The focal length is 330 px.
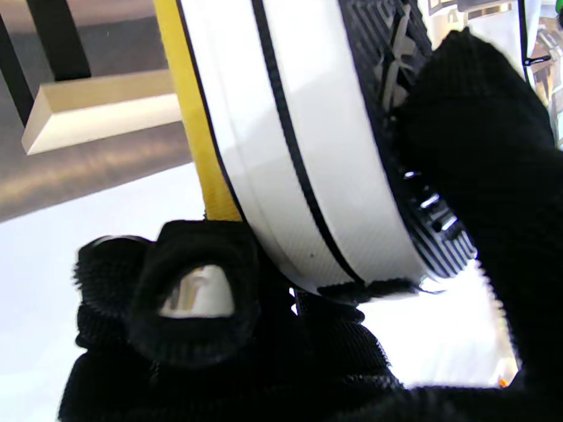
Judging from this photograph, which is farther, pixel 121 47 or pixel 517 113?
pixel 121 47

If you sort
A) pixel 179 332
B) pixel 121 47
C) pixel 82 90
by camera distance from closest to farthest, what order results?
pixel 179 332 < pixel 82 90 < pixel 121 47

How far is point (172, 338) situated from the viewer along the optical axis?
0.202ft

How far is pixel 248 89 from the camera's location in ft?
0.231

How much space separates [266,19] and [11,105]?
38.6 centimetres

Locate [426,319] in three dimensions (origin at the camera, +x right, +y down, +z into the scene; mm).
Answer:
(297, 225, 714)

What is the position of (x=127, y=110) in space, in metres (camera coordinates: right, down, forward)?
(-0.083, -0.054, 0.170)

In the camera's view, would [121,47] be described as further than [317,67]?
Yes

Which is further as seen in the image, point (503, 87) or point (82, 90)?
point (82, 90)

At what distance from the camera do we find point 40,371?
34.2 centimetres

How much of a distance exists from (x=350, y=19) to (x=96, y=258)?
8.0 centimetres

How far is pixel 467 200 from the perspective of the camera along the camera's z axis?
0.208ft

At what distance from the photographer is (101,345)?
0.088 metres

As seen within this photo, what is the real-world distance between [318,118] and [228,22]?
1.07 inches

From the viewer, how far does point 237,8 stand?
66 millimetres

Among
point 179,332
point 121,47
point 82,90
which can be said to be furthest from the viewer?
point 121,47

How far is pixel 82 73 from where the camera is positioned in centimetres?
14.2

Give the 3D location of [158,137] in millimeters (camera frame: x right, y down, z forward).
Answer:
(-161, -96, 417)

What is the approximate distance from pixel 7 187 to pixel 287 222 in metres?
0.381

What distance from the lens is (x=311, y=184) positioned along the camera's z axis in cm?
7.4

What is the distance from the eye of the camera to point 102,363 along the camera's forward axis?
86 mm

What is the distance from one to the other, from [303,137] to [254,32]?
24mm

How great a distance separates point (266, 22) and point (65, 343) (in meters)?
0.429
